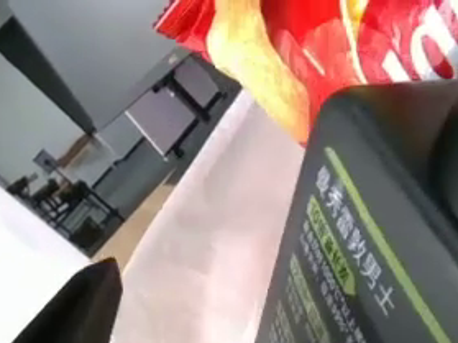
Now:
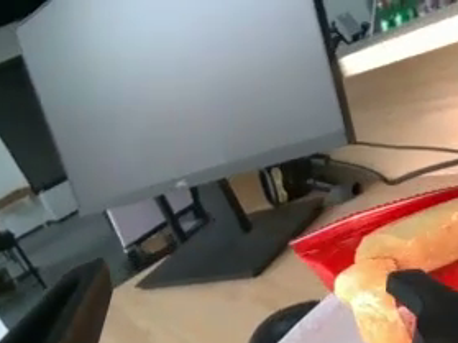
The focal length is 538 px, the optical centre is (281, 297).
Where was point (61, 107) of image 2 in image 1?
[39, 19]
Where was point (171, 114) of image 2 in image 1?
out of view
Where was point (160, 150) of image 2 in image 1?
[142, 29]
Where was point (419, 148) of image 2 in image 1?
out of view
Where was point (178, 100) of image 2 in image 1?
out of view
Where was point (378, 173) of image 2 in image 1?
out of view
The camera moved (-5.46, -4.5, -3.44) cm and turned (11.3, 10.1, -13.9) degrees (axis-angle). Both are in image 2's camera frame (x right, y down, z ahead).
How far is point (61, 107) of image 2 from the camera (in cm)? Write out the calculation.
Match in image 1: (39, 19)
Lens distortion: small
Without the rotation = (39, 19) rotated by (-11.3, -10.1, 13.9) degrees = (8, 65)
Shift in x = 8 - 61 = -53 px
Pixels from centre = 8 - 281 = -273 px
Depth = (focal length * move right - pixels from centre * move ahead) / shift = (538 * (-5.46) - (-273) * (-3.44)) / (-53) = (-2937.48 - 939.12) / (-53) = -3876.6 / (-53) = 73.1 cm
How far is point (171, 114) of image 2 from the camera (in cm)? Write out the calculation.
Match in image 1: out of view, so can't triangulate
Depth: about 63.4 cm
